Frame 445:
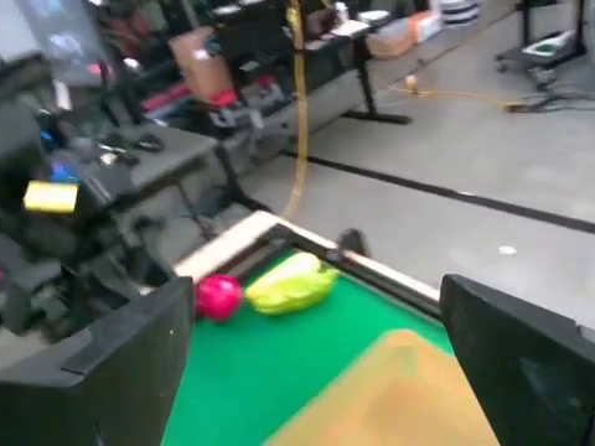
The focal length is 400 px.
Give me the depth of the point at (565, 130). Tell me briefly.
Roughly 241 cm.

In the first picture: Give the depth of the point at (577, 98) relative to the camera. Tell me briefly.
Close to 269 cm.

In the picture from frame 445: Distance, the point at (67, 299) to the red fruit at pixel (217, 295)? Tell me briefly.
Looks like 31 cm.

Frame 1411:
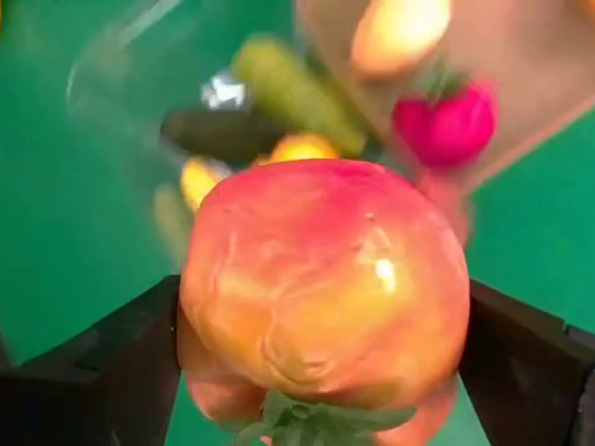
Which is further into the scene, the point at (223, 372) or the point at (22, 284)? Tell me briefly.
Probably the point at (22, 284).

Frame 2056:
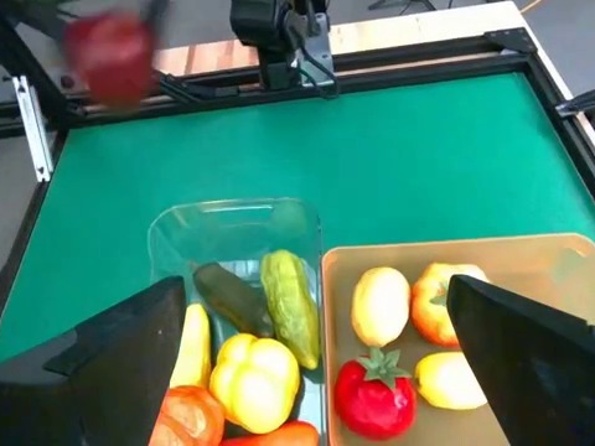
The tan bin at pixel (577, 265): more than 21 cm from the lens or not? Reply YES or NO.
YES

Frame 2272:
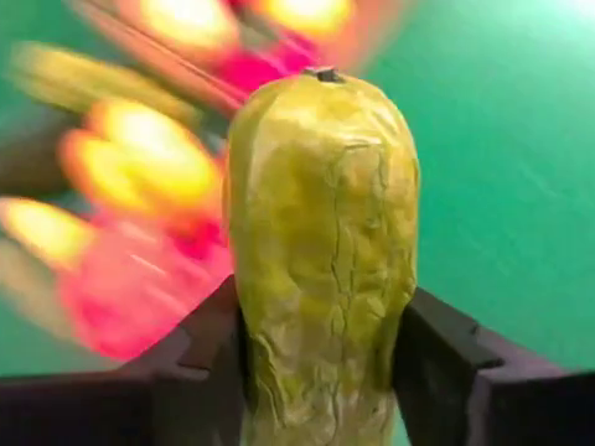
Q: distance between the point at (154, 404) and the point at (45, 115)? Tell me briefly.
~32 cm

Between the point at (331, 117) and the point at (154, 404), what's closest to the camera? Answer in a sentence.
The point at (154, 404) sits closer.

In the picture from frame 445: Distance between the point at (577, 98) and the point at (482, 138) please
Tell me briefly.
Estimated: 70 cm.

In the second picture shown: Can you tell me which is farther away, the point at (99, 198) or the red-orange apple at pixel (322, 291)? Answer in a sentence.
I'd go with the point at (99, 198).

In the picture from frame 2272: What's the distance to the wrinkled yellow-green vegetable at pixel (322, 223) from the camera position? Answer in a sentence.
It's about 8 cm away.

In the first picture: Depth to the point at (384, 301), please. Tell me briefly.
Somewhere near 57 cm.

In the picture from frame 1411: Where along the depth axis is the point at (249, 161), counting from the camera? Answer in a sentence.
It's roughly 32 cm from the lens.

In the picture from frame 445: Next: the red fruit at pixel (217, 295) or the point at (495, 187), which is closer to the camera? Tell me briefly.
The red fruit at pixel (217, 295), it seems.

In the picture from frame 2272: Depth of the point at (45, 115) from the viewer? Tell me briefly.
Looks like 28 cm.

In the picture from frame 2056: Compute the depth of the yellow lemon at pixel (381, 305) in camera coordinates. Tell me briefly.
Close to 38 cm.

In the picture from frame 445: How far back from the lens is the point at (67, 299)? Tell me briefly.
Maybe 31 cm.

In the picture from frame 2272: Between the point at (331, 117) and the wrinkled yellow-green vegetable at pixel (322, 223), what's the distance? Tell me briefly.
Somewhere around 2 cm.

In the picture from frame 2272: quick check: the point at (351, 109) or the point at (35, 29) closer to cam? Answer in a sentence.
It looks like the point at (351, 109) is nearer.

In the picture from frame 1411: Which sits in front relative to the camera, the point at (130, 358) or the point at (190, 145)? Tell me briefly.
The point at (130, 358), by the look of it.

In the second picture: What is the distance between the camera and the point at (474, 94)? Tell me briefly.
Looks like 27 cm.

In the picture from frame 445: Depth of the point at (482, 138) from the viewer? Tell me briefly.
264 cm from the camera.

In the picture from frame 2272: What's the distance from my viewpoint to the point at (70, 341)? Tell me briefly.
Roughly 29 cm from the viewpoint.

